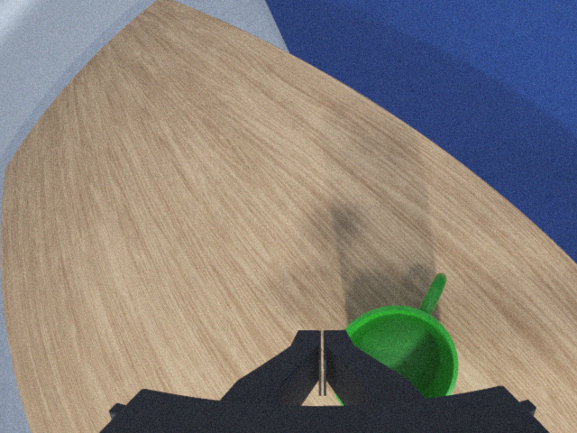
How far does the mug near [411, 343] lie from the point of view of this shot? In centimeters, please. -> Estimated at 25.3 centimeters.
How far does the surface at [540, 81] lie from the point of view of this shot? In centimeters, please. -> Estimated at 41.9 centimeters.
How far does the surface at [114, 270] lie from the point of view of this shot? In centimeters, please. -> Estimated at 42.0 centimeters.
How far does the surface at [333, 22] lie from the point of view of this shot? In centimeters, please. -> Estimated at 87.1 centimeters.
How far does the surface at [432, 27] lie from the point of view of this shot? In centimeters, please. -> Estimated at 56.4 centimeters.
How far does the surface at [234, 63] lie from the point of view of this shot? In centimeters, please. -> Estimated at 50.2 centimeters.
